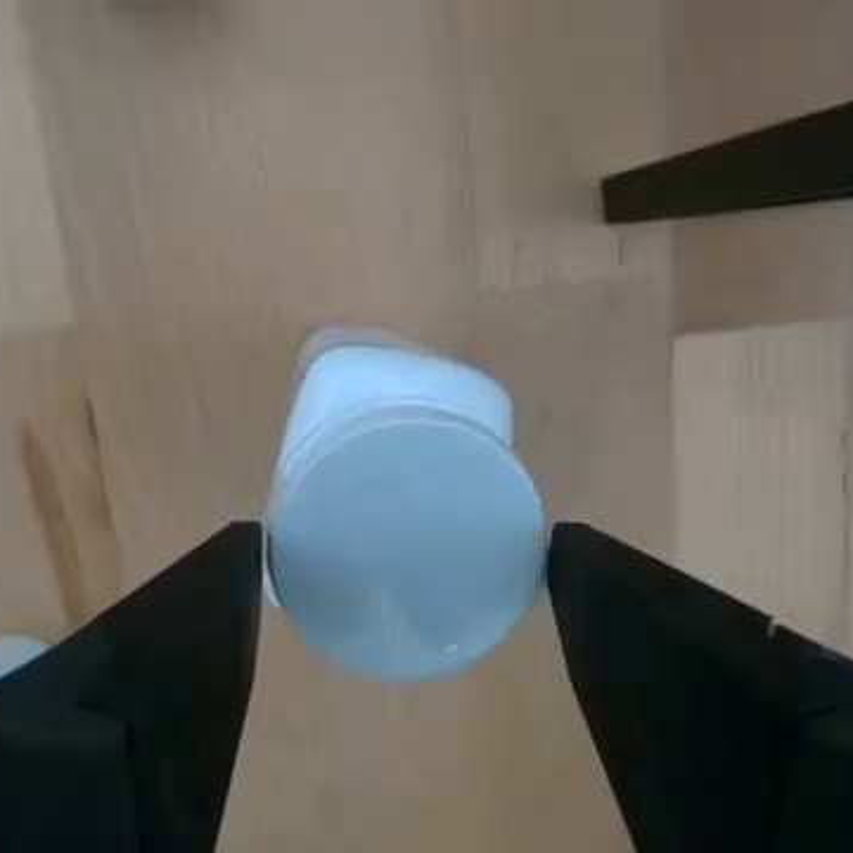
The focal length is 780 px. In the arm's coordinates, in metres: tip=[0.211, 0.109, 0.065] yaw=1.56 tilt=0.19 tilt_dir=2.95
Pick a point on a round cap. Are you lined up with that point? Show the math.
Round cap: at (299, 558)
Where the gripper would land: (416, 557)
Gap right in the picture ≈ -0.016 m
Gap up in the picture ≈ 0.004 m
Picture right, in the arm's axes = (cos(yaw), sin(yaw)) = (cos(1.56), sin(1.56)) = (0.011, 1.000)
Picture up, in the arm's axes = (-sin(yaw), cos(yaw)) = (-1.000, 0.011)
Move = gap right * picture right + gap up * picture up = -0.016 * (0.011, 1.000) + 0.004 * (-1.000, 0.011) = (-0.004, -0.016) m
New position = tip + move = (0.211, 0.109) + (-0.004, -0.016) = (0.207, 0.093) m
Length of the move = sqrt((-0.004)^2 + (-0.016)^2) = 0.016 m
Lined up (within 0.02 m)? 0.016 < 0.02, so yes
